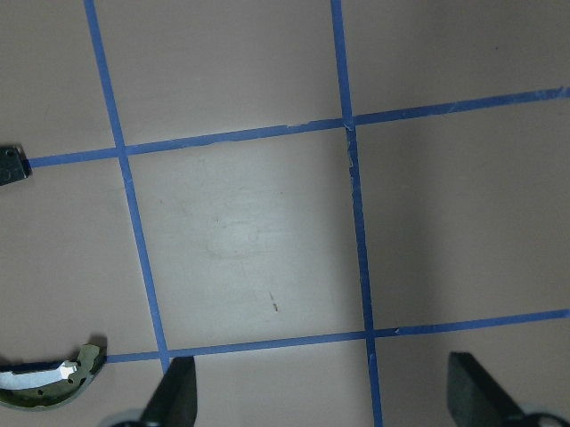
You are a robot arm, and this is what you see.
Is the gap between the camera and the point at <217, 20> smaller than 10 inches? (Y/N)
N.
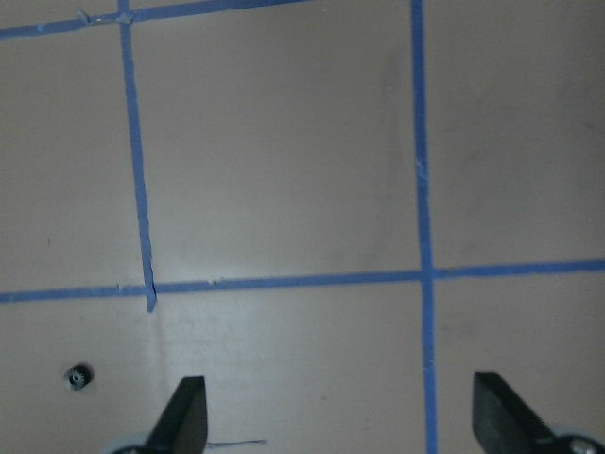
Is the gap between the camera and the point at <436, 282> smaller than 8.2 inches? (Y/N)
N.
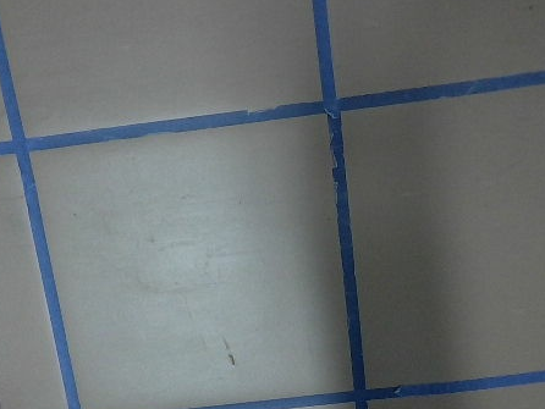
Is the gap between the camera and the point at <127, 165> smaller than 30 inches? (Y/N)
Y.
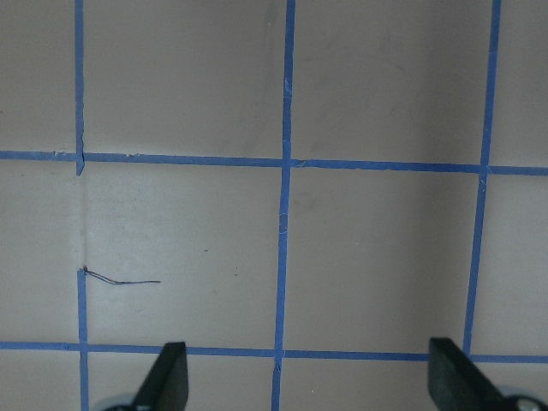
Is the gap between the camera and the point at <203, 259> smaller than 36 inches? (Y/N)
Y.
